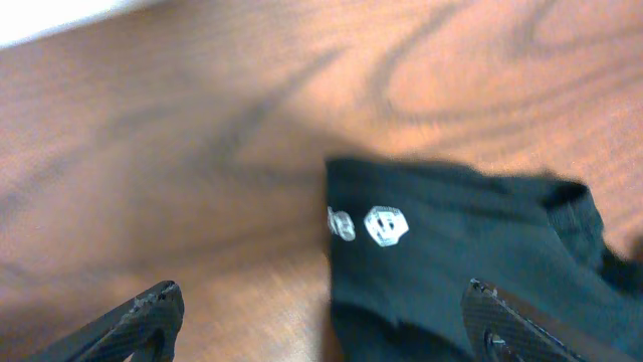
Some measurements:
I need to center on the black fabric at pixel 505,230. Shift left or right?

Right.

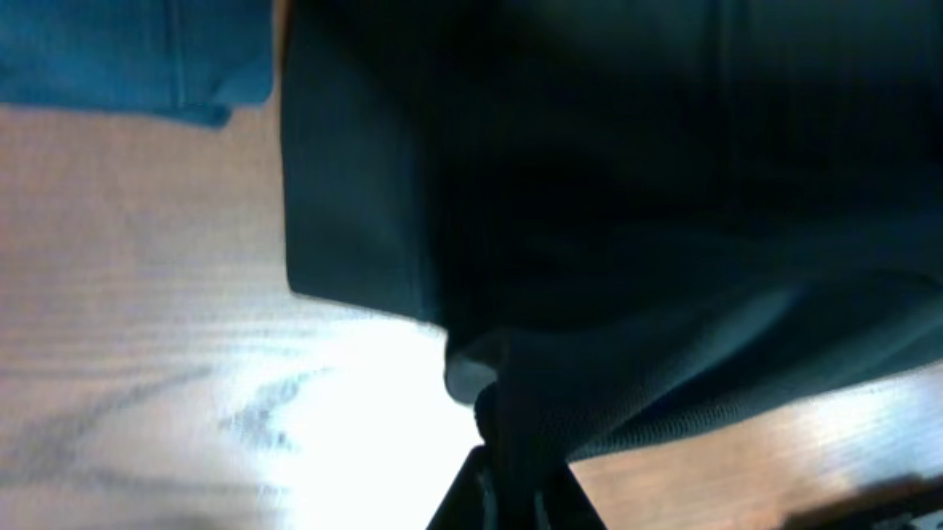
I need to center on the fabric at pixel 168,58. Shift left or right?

Left.

